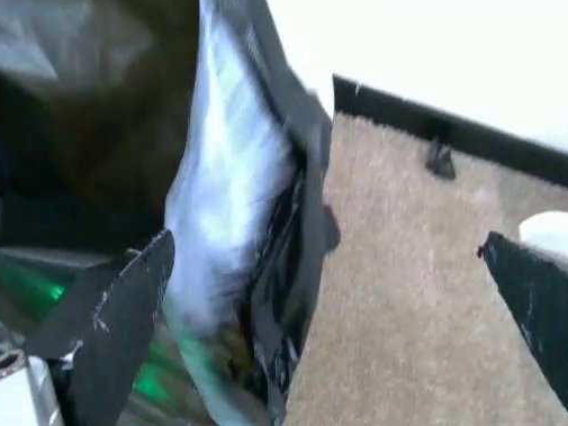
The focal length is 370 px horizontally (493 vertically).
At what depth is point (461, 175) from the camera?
661 mm

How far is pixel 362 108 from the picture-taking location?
687mm

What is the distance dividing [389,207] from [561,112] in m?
0.301

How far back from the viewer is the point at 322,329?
50.5cm

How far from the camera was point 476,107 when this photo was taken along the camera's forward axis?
62.8 cm

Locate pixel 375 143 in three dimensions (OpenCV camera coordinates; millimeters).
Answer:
(168, -95, 674)

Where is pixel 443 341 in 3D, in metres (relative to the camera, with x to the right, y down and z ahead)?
(0.230, 0.139, 0.515)

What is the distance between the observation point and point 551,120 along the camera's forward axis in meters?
0.604

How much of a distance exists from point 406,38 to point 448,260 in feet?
0.895

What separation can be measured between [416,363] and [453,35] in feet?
1.224

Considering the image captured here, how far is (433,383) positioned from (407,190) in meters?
0.253

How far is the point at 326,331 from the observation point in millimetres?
505

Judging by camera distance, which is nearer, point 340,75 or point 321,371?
point 321,371

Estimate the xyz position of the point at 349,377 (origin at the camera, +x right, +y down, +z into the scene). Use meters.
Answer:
(0.087, 0.164, 0.478)

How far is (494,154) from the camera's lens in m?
0.672

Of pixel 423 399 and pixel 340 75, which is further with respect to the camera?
pixel 340 75

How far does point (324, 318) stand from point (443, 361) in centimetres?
17.3

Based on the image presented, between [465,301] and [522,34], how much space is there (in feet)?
1.001

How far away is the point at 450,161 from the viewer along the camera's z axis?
2.162ft

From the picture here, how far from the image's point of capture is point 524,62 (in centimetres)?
55.8

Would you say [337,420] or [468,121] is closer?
[337,420]
